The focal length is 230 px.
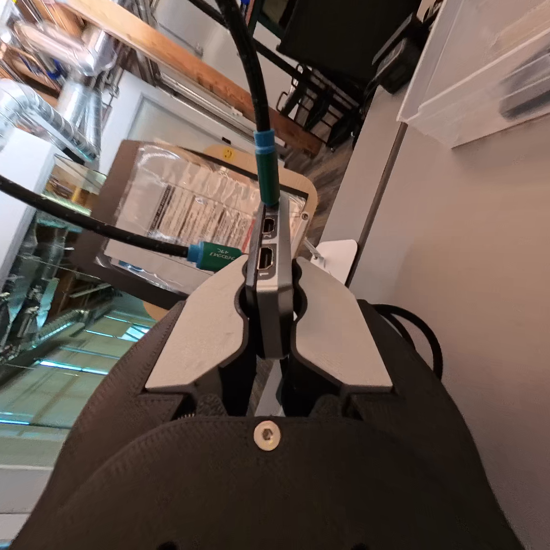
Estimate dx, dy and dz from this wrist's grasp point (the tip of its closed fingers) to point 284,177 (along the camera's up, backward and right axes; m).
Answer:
(0.170, -0.279, 0.018)

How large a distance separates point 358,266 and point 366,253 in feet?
0.09

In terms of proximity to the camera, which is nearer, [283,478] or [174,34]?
[283,478]

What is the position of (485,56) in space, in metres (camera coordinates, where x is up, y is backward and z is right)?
(0.330, -0.349, 0.317)

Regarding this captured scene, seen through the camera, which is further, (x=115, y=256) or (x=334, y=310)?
(x=115, y=256)

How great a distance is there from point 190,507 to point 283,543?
0.02m

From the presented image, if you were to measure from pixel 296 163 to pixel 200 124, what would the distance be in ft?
5.33

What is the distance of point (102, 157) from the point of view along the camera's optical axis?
3.24 meters

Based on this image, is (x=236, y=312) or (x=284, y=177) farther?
(x=284, y=177)

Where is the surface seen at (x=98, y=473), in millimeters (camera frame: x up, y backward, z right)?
(-39, -45, -34)

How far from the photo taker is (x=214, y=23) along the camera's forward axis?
4127 millimetres

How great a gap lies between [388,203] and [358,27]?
30.37 inches

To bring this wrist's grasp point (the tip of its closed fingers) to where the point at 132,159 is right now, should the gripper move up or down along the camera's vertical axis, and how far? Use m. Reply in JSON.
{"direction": "up", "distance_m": 0.229}

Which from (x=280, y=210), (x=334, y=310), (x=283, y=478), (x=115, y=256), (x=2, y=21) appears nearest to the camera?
(x=283, y=478)

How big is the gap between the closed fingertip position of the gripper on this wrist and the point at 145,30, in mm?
3356

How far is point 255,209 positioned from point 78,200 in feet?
16.24

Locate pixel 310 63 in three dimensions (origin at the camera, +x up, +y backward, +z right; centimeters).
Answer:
(69.3, -75.5, 11.5)

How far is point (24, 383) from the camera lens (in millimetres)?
3619

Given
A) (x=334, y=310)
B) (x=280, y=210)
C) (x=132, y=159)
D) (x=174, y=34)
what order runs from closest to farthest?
(x=334, y=310) < (x=280, y=210) < (x=132, y=159) < (x=174, y=34)

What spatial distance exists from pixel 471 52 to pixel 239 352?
539 mm

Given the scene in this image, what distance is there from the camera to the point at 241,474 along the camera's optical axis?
0.04 metres

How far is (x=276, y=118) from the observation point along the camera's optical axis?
2.69 m

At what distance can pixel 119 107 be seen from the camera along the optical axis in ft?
10.73

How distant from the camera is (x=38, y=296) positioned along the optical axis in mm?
3340

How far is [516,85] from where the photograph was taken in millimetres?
236

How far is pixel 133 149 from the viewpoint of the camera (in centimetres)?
48.0

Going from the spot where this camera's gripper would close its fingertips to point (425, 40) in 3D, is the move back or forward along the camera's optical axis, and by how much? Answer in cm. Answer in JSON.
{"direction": "forward", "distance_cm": 33.2}
